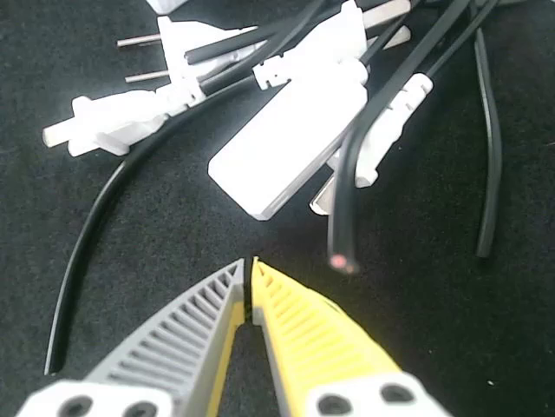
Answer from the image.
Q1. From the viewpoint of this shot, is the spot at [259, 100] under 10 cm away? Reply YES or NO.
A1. NO

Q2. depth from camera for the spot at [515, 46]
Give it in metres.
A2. Approximately 0.140 m

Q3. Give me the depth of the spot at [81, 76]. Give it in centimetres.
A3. Approximately 14.4 cm

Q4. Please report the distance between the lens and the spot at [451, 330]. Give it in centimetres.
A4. Approximately 13.2 cm

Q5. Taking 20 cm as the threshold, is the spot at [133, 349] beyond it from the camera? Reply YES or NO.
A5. NO

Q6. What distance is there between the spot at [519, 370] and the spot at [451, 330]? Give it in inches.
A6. Approximately 1.0 in

